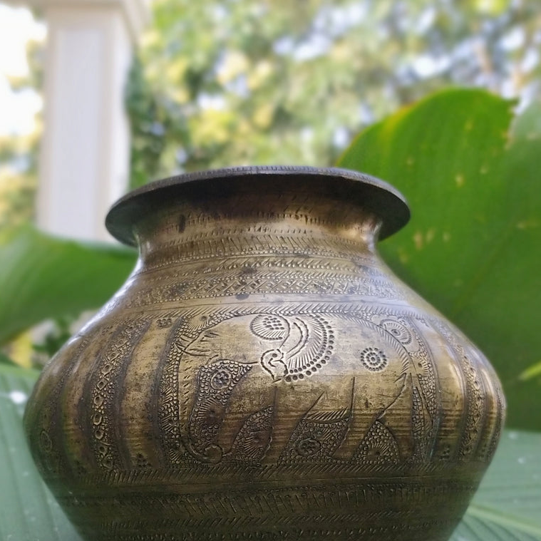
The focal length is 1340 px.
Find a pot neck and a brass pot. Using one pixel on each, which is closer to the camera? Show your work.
Pot neck: pixel (254, 226), depth: about 39.8 cm
Brass pot: pixel (266, 412), depth: about 36.1 cm
Comparison: 36.1 < 39.8
Closer: brass pot
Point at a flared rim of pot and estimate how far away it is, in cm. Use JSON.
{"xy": [248, 181], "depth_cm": 39.1}
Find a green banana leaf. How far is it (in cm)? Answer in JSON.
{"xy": [511, 236], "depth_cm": 59.7}
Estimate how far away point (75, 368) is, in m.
0.386
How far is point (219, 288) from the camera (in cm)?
38.4
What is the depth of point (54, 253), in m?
0.698
